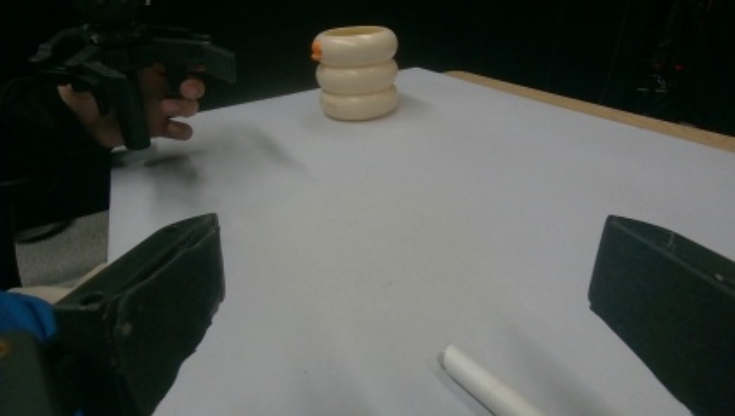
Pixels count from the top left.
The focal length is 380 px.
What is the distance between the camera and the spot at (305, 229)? The depth is 0.285 metres.
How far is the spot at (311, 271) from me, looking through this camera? Roughly 0.245 metres from the viewpoint.
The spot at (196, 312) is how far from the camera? I'd estimate 0.077 metres.
